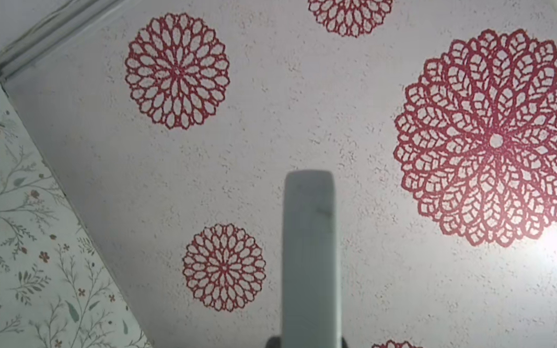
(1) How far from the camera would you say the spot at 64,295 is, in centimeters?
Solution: It's about 58.5 cm away.
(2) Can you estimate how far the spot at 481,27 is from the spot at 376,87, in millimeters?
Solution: Somewhere around 218 mm.
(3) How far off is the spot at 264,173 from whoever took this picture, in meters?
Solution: It's 0.702 m away.
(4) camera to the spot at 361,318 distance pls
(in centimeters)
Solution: 71.4 cm, roughly.
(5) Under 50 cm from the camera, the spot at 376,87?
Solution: No.
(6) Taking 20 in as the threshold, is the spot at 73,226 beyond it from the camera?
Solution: Yes.
